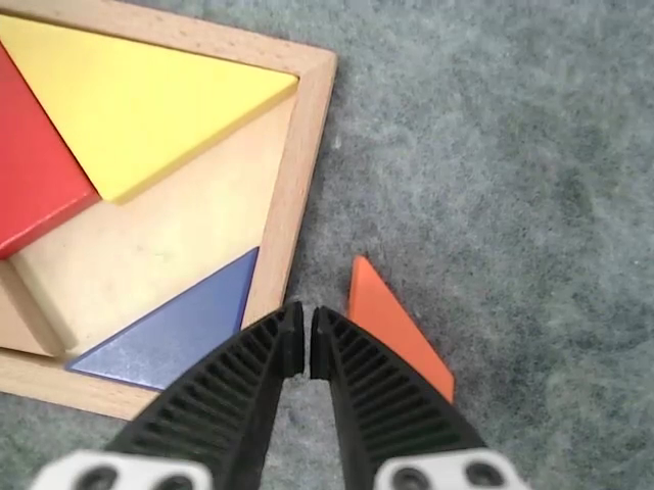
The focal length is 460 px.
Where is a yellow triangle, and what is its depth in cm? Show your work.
Position in the image: (135, 107)
Endpoints: (117, 200), (149, 45)
Span in pixels = sqrt((149 - 117)^2 + (200 - 45)^2) = 158 px
Real span ≈ 4.8 cm
Distance from the camera = focal length * real span / span in pixels = 460 * 4.8 / 158 = 14.0 cm
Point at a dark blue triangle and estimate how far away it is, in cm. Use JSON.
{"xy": [148, 354], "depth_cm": 14.0}
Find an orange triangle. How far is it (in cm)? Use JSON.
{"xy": [375, 310], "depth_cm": 14.0}
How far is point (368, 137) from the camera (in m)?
0.152
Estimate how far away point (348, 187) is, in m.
0.152
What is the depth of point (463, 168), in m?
0.152
